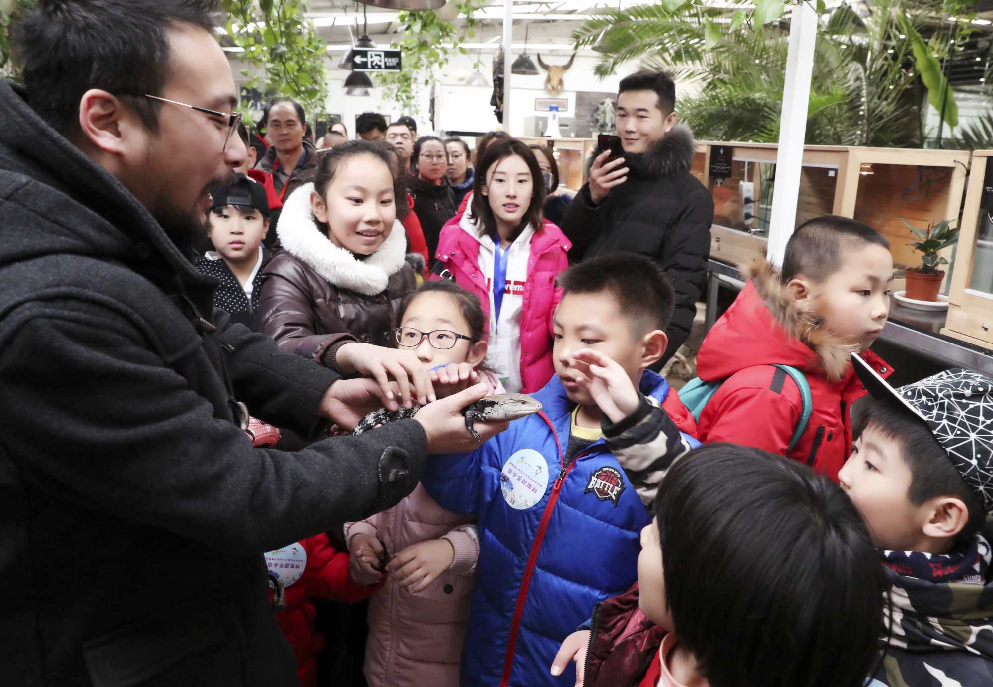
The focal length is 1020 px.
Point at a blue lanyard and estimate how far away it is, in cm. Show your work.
Position in the image: (498, 275)
Opposite edges: (497, 324), (498, 235)
Size in pixels = sqrt((498 - 497)^2 + (324 - 235)^2) = 89 px
Physical size ≈ 21.4 cm
Distance = focal length * physical size / size in pixels = 1020 * 21.4 / 89 = 245.3 cm
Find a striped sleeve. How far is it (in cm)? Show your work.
Position in the image: (645, 446)
Opposite edges: (642, 394), (650, 506)
Size in pixels = sqrt((650 - 642)^2 + (506 - 394)^2) = 112 px
Physical size ≈ 16.6 cm
Distance = focal length * physical size / size in pixels = 1020 * 16.6 / 112 = 151.2 cm
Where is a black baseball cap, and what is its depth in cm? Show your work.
Position in the image: (241, 194)
Opposite edges: (210, 191), (268, 198)
Size in pixels = sqrt((268 - 210)^2 + (198 - 191)^2) = 58 px
Physical size ≈ 14.0 cm
Distance = focal length * physical size / size in pixels = 1020 * 14.0 / 58 = 246.2 cm
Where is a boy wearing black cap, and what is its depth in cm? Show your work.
Position in the image: (236, 245)
Opposite edges: (234, 320), (240, 173)
Size in pixels = sqrt((240 - 234)^2 + (320 - 173)^2) = 147 px
Physical size ≈ 35.1 cm
Distance = focal length * physical size / size in pixels = 1020 * 35.1 / 147 = 243.6 cm
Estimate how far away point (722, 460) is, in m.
1.300
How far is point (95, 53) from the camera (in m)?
1.248
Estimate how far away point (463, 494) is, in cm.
170.3
